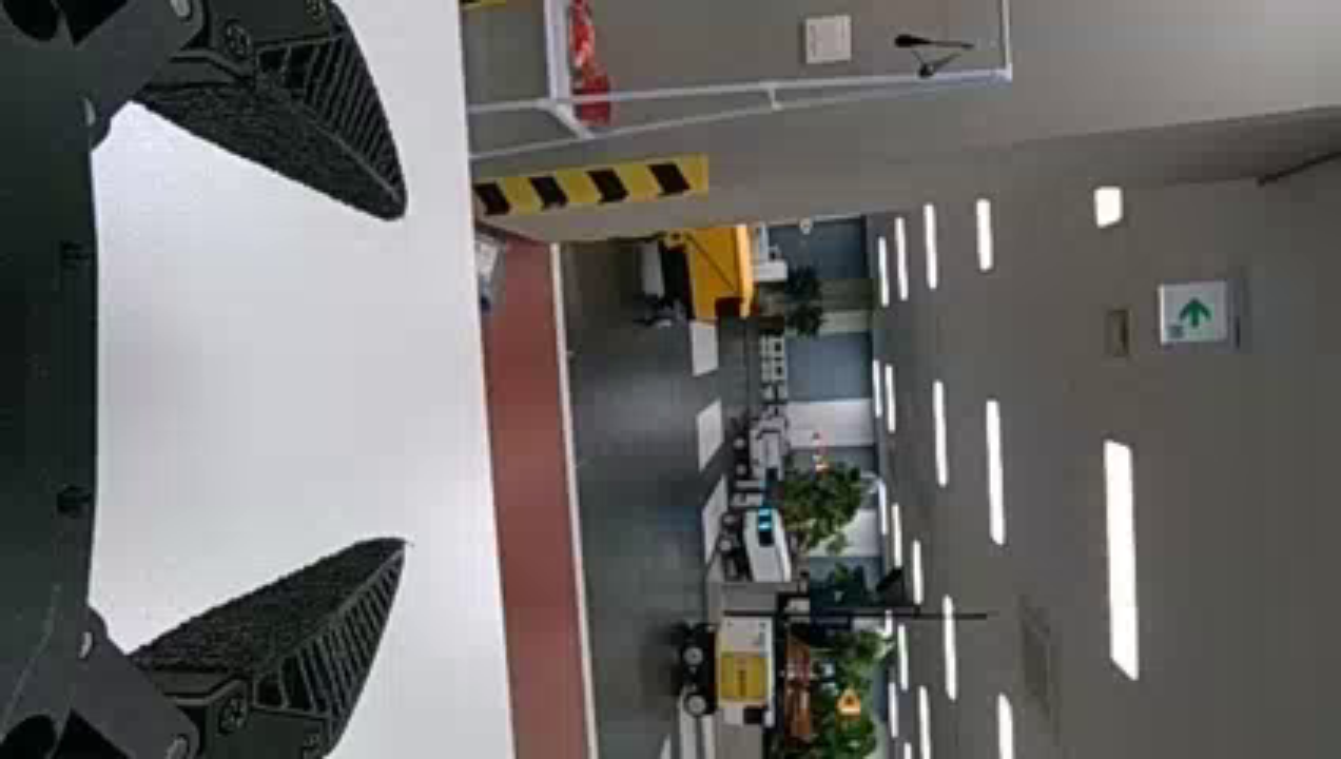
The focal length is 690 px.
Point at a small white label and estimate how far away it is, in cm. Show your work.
Position in the image: (1193, 305)
Edges: (1194, 282), (1198, 342)
Span in pixels = √((1198 − 1194)² + (342 − 282)²) = 60 px
Physical span ≈ 22.9 cm
Depth = focal length × physical span / span in pixels = 690 × 22.9 / 60 = 263.3 cm
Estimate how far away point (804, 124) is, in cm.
193.0
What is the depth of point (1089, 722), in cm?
421.8
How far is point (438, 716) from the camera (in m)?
0.42
